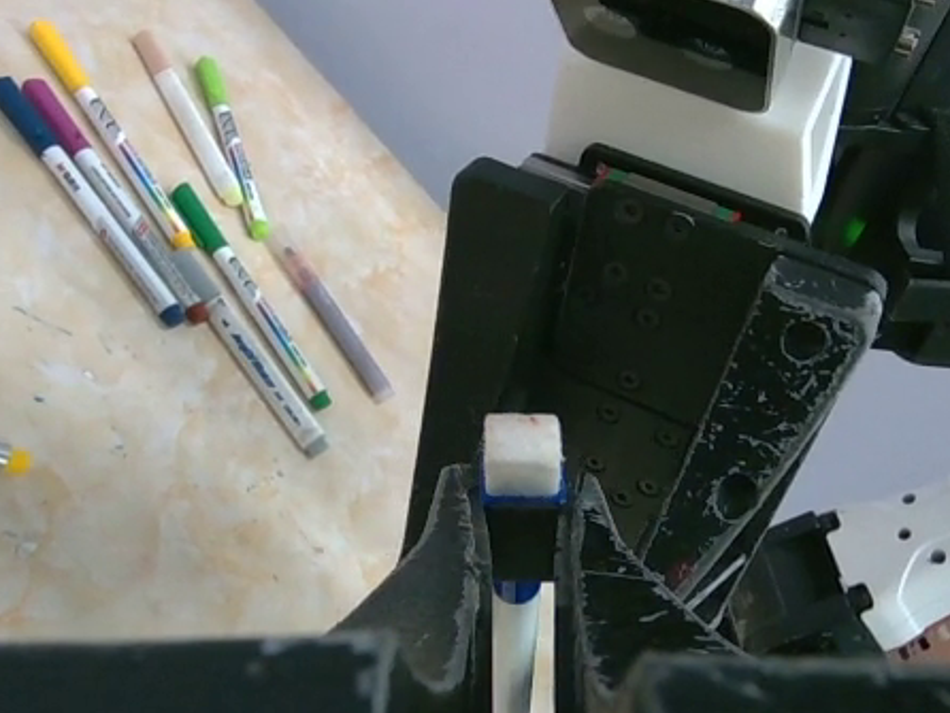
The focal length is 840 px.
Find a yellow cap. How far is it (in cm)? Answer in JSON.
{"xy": [43, 32], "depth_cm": 42.2}
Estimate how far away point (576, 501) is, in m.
0.124
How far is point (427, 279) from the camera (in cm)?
59.9
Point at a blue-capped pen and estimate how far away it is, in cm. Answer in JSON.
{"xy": [1, 90], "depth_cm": 38.0}
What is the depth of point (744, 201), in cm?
16.3
